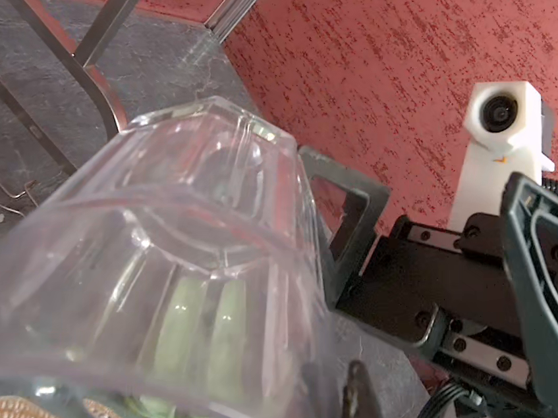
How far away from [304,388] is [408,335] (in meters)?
0.15

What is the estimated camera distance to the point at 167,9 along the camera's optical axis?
2.513ft

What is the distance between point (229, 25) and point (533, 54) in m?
0.55

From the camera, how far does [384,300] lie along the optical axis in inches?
8.90

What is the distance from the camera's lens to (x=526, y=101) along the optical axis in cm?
21.4

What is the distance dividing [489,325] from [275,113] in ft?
2.27

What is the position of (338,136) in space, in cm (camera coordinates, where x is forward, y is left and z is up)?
(77.9, -10.8, 12.3)

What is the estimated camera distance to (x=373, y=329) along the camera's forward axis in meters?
0.22

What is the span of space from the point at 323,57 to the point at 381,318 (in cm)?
62.5

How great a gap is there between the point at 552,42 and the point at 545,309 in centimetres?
58.2

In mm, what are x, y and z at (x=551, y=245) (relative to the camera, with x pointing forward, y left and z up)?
(166, -107, -13)

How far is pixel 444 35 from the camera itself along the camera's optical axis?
25.32 inches

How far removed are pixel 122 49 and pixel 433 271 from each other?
550 millimetres

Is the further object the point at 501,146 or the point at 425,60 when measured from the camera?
the point at 425,60

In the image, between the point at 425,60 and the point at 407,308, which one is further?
the point at 425,60

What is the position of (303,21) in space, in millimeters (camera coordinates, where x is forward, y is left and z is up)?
(775, -46, 322)

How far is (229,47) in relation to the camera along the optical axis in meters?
0.88

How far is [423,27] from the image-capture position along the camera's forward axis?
65.8 cm

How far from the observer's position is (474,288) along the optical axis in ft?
0.68

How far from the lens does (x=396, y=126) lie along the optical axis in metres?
0.72
